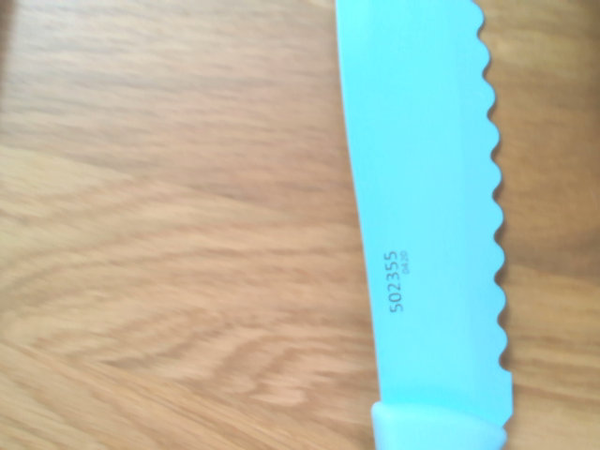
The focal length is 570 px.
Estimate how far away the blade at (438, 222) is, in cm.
13.6
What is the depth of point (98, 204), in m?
0.140
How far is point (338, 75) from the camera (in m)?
0.139
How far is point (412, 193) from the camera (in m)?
0.133
